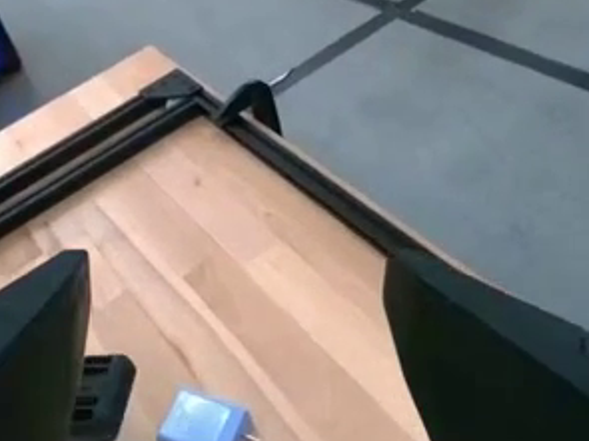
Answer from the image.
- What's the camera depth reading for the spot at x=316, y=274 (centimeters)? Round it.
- Roughly 58 cm.
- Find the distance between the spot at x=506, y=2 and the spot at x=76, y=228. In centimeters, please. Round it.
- About 205 cm, straight-line.
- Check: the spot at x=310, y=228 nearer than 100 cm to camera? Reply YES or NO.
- YES.
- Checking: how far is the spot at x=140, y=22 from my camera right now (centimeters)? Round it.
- About 263 cm.
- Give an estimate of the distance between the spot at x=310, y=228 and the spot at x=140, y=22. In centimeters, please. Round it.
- Somewhere around 228 cm.
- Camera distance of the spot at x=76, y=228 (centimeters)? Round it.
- Around 66 cm.
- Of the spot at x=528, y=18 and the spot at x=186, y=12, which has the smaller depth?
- The spot at x=528, y=18 sits closer.
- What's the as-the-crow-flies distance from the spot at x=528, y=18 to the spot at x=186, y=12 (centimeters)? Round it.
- The distance is about 128 cm.
